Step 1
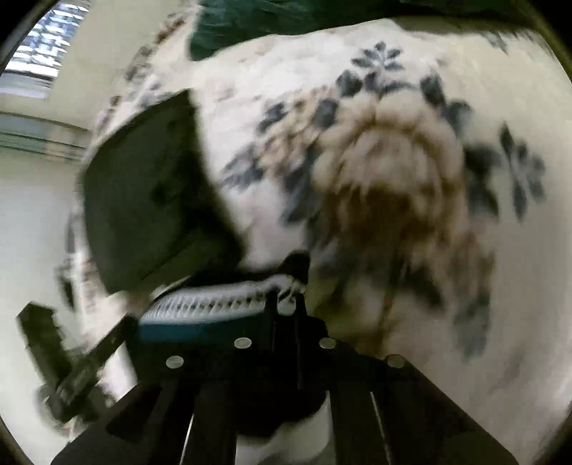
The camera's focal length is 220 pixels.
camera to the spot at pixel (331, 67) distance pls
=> 5.7 inches
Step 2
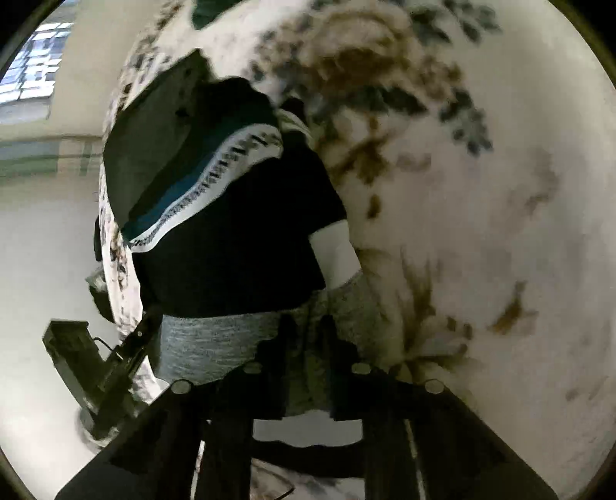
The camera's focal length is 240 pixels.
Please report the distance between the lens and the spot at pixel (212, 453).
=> 1.5 inches
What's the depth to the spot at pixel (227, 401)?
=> 2.2 inches
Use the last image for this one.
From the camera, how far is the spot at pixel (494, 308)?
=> 4.1 inches
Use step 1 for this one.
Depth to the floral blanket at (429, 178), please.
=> 4.3 inches
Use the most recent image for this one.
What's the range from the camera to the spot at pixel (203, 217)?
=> 4.2 inches
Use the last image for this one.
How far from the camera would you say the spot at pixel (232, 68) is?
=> 8.2 inches
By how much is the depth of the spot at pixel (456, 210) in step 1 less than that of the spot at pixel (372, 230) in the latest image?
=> 1.8 inches
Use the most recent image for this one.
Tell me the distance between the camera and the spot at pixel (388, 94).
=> 5.0 inches
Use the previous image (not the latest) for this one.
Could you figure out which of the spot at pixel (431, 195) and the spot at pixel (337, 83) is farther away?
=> the spot at pixel (337, 83)
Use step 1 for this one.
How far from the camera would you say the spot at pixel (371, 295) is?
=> 4.9 inches
